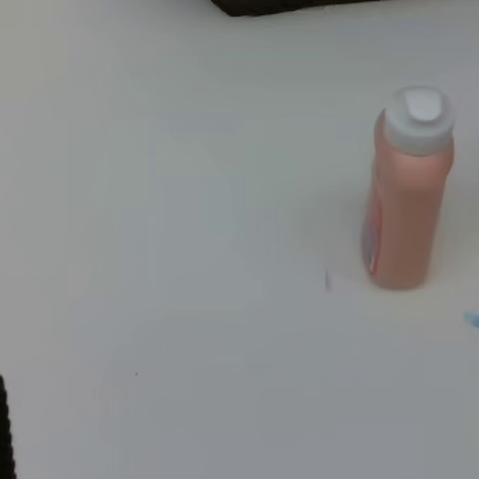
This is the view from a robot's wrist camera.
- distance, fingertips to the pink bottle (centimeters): 23.3
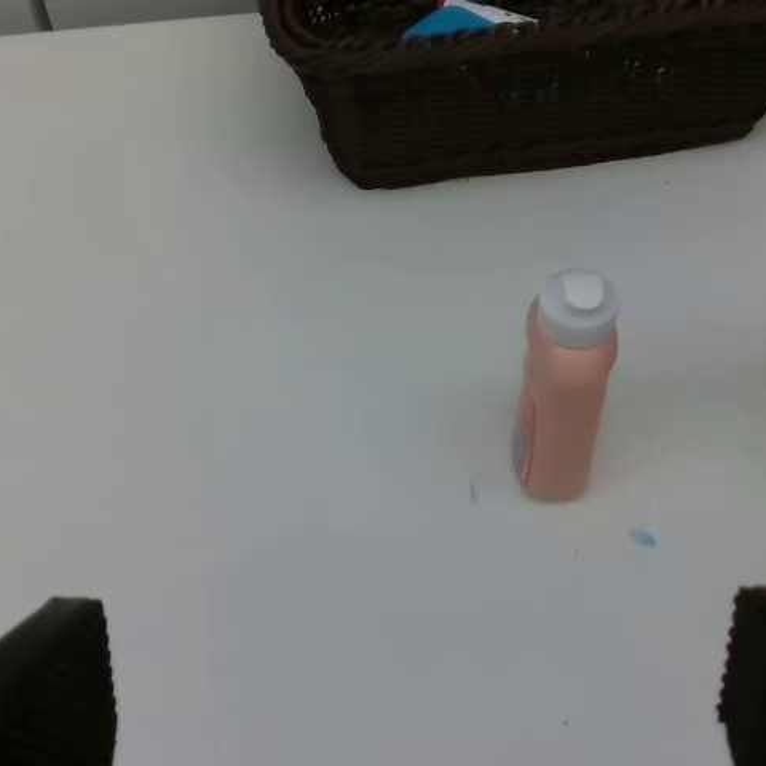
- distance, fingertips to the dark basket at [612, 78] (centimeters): 43.0
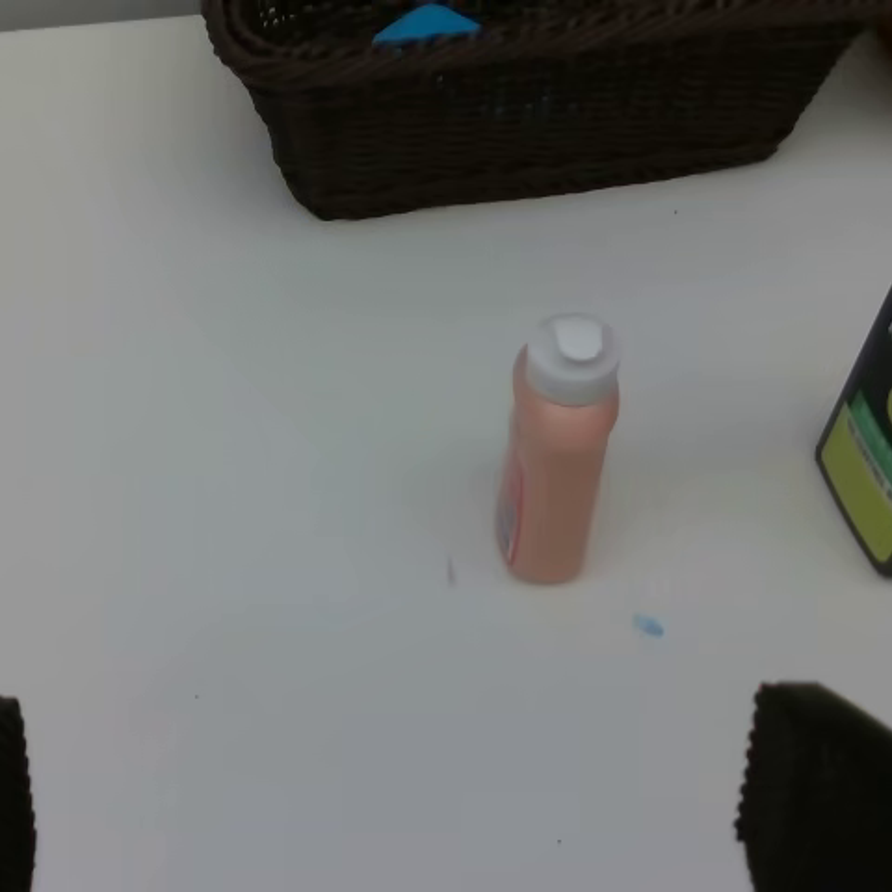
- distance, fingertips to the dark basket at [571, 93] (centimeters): 44.4
